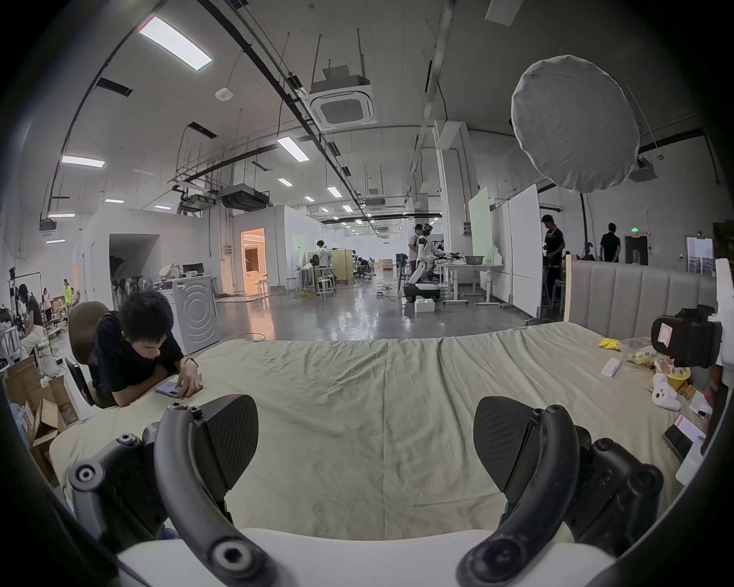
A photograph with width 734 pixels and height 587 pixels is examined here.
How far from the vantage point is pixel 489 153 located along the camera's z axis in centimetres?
539.6

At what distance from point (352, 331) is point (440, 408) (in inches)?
97.35

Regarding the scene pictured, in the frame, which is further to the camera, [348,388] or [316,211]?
[316,211]

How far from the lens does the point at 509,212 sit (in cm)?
288.3

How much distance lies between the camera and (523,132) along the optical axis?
0.758 m

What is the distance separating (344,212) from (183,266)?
18.891 feet

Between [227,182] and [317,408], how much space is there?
310.81 inches

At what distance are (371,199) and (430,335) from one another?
20.173 ft

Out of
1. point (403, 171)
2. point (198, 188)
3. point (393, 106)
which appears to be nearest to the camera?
point (393, 106)

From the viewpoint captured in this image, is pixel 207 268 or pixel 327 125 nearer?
pixel 327 125

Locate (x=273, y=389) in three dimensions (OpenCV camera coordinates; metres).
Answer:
(-0.292, 0.296, 0.595)

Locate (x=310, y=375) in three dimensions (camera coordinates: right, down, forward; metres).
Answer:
(-0.191, 0.275, 0.687)

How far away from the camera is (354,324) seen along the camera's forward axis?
323.2cm

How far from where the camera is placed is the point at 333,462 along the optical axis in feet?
1.087

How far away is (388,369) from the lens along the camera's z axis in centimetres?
71.4

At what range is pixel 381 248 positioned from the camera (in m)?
7.184

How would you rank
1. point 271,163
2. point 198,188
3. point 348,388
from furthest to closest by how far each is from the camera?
point 271,163
point 198,188
point 348,388

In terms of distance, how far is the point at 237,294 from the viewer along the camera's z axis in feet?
20.981

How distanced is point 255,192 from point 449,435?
7.592 metres

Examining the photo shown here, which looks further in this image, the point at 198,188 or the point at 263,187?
the point at 263,187

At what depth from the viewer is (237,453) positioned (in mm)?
66

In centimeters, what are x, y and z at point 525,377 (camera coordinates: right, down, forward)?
(49.4, 25.8, 53.1)

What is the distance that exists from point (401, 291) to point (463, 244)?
2169mm
